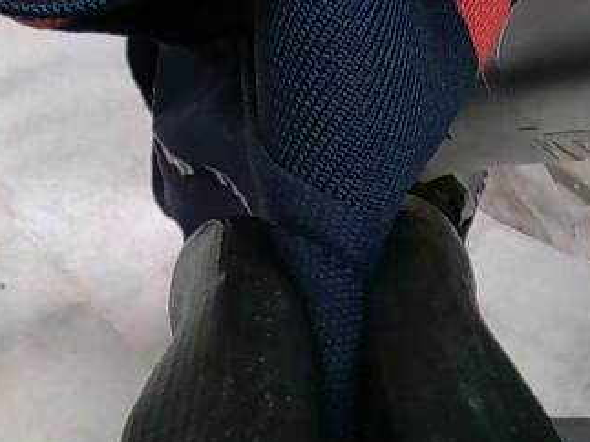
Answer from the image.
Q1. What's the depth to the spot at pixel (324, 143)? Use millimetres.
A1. Approximately 71 millimetres.

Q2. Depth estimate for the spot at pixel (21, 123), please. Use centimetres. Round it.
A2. The camera is 86 centimetres from the spot at pixel (21, 123).

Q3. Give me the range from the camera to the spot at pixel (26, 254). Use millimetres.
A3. Approximately 821 millimetres.

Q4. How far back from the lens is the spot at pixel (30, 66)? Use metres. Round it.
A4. The depth is 0.89 metres.

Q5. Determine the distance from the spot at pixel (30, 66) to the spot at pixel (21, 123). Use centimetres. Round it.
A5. About 8 centimetres, straight-line.

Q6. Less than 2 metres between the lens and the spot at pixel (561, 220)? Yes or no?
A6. yes

